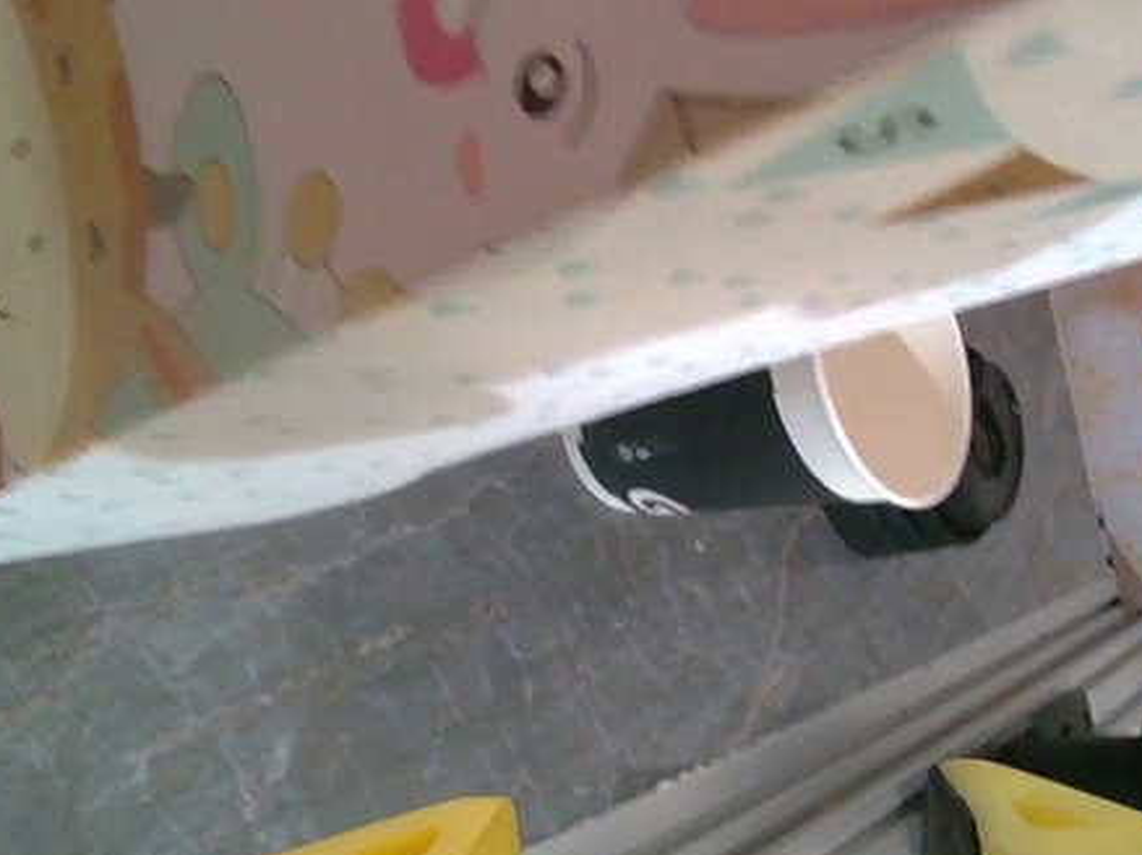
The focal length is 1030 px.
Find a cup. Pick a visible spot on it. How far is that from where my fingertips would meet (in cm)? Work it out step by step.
Where the fingertips would meet: pixel (719, 817), depth ~ 9.4 cm
Cup: pixel (861, 423), depth ~ 26.7 cm
Ahead = object depth - fingertip depth = 26.7 - 9.4 = 17.3 cm
Right of the fingertips ~ 3.9 cm
Down from the fingertips ~ -3.8 cm
Distance = sqrt(ahead**2 + right**2 + down**2) = sqrt(17.3**2 + 3.9**2 + (-3.8)**2) = 18.1 cm
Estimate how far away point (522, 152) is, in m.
0.06
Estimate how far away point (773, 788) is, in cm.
38.6
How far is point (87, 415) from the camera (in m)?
0.10
